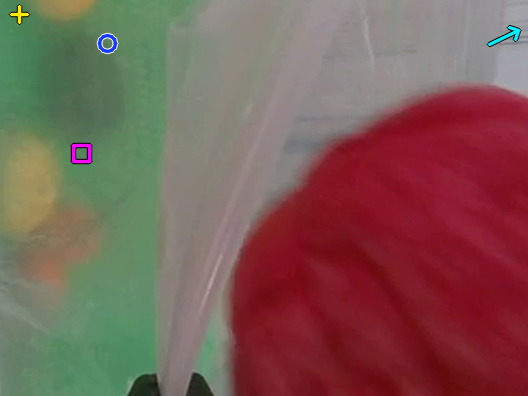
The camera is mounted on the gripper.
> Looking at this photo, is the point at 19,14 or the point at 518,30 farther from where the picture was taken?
the point at 518,30
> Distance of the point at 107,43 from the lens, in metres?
0.352 metres
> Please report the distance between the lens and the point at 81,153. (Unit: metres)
0.350 metres
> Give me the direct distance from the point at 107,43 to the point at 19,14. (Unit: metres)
0.051 metres
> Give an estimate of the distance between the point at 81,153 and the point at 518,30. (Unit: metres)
0.542 metres
